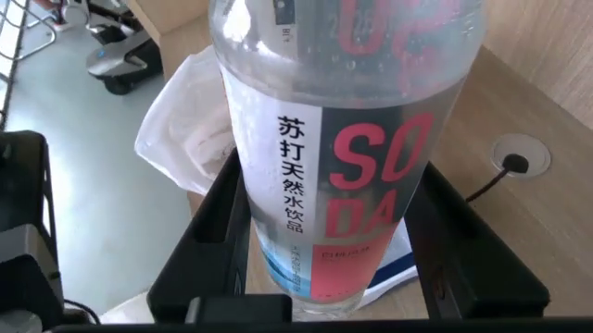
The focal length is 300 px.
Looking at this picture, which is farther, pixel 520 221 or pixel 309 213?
pixel 520 221

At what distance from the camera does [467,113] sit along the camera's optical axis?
39.2 cm

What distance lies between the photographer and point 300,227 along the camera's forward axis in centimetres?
8.3

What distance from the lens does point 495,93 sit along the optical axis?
39.6cm

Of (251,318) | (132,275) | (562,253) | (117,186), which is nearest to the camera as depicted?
(251,318)

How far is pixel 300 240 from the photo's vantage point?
0.291 ft

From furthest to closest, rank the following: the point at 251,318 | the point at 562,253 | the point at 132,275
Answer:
the point at 132,275 → the point at 562,253 → the point at 251,318

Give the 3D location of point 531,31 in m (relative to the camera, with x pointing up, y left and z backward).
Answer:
(0.151, -0.266, -0.344)

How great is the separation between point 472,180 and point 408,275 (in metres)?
0.156

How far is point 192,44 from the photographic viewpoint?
628 mm

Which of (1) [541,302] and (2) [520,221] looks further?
(2) [520,221]

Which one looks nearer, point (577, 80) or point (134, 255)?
point (577, 80)

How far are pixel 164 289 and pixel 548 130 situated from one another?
43.7 cm

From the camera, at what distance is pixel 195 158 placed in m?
0.430

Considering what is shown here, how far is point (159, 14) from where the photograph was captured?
0.635 metres

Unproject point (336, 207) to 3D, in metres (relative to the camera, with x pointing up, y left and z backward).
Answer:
(-0.011, -0.010, -0.074)

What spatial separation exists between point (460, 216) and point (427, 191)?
0.52 inches

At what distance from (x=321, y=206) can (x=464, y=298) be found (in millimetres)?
37

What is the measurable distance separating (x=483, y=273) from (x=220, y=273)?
0.059m

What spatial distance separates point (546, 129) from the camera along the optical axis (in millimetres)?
355

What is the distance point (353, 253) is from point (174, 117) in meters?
0.336

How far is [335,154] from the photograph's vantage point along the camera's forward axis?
0.204 ft

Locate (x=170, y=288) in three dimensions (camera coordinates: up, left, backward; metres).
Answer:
(-0.027, 0.028, -0.067)
